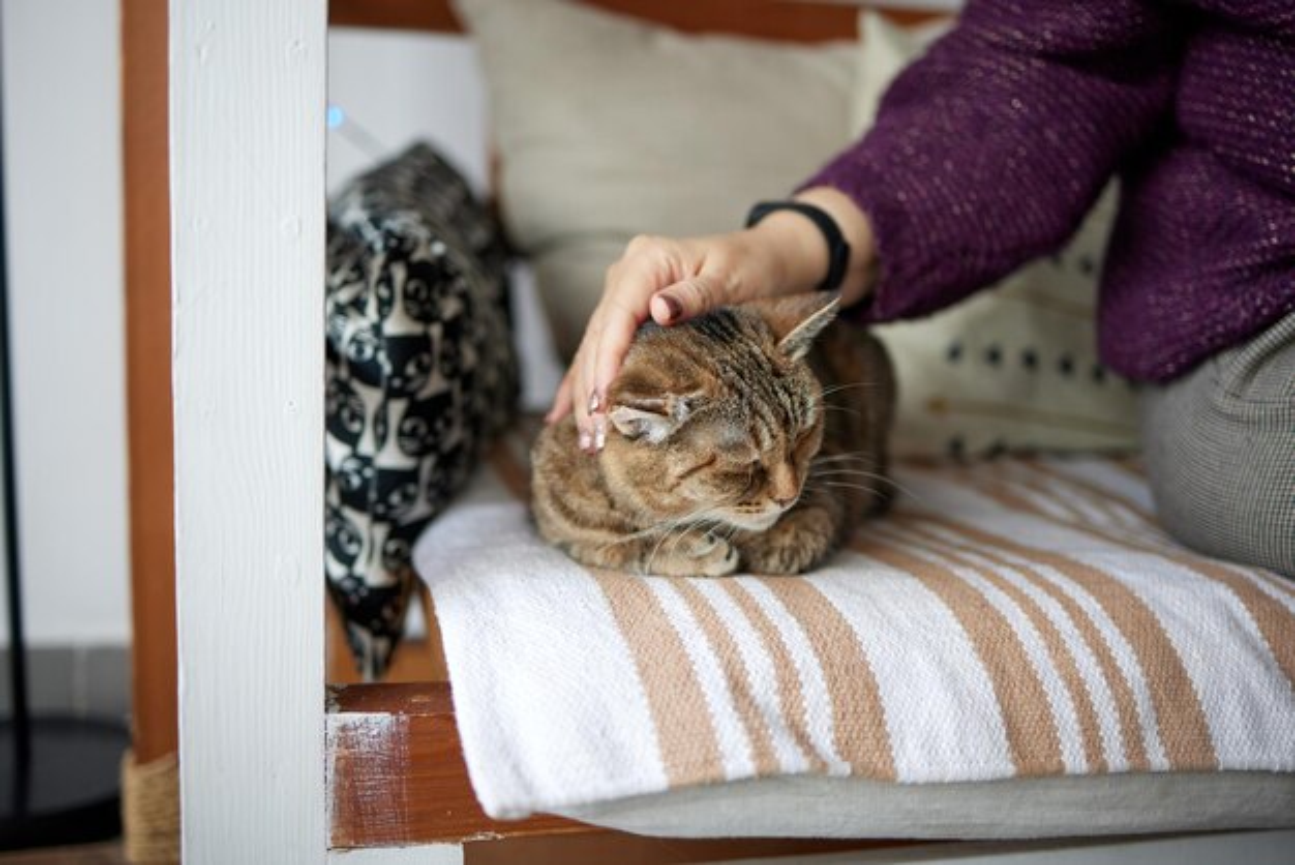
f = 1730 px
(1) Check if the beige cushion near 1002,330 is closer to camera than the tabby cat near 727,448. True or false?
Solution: False
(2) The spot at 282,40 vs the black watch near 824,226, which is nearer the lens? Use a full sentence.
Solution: Between the spot at 282,40 and the black watch near 824,226, the one more in the foreground is the spot at 282,40.
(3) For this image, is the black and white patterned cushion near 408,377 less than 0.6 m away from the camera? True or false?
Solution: False
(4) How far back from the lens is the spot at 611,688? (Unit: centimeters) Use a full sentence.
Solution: The range from the camera to the spot at 611,688 is 95.7 cm.
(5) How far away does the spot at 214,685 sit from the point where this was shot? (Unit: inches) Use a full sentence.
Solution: From where the picture was taken, the spot at 214,685 is about 38.5 in away.
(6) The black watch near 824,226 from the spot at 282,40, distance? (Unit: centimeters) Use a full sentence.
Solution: A string stretched from the black watch near 824,226 to the spot at 282,40 would measure 39.6 cm.
